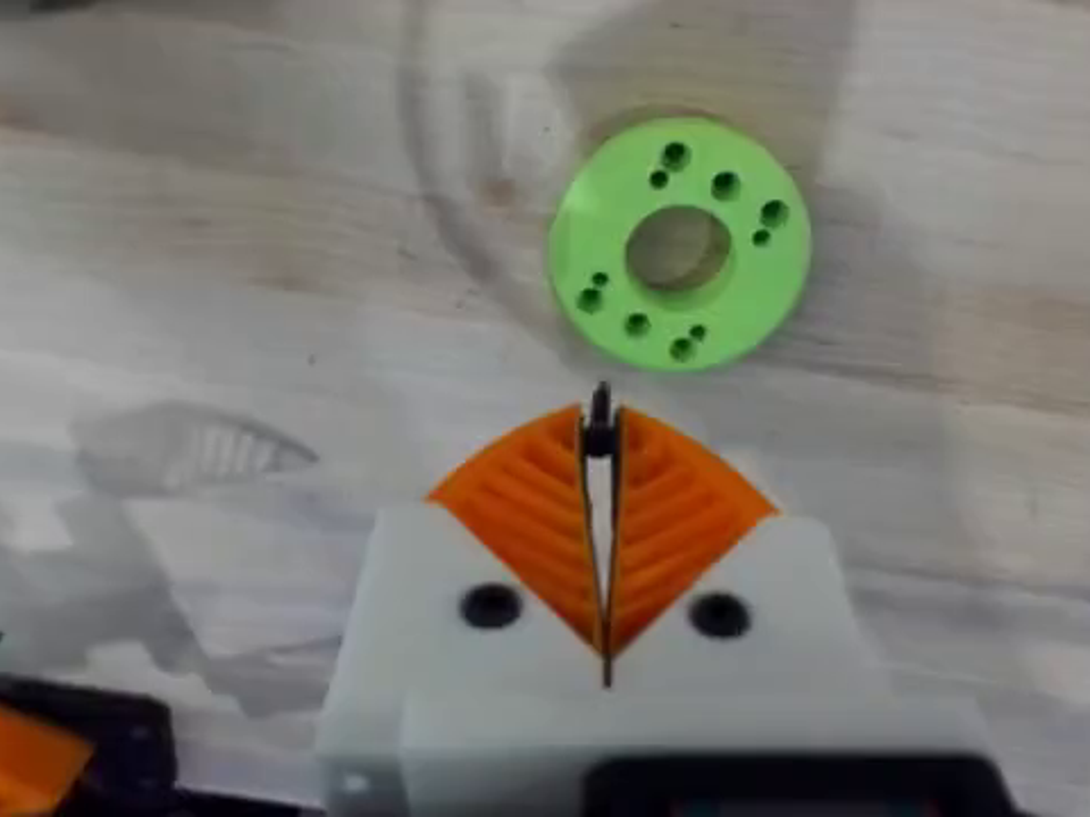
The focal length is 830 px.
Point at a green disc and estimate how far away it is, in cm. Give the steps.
Pixel: (677, 162)
Edges: (568, 189), (796, 303)
Size in pixels = √((796 - 568)² + (303 - 189)²) = 255 px
Physical size ≈ 8.8 cm
Depth = focal length · physical size / size in pixels = 830 · 8.8 / 255 = 28.6 cm
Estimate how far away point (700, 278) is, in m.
0.30
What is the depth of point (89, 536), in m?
0.38
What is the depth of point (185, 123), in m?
0.29
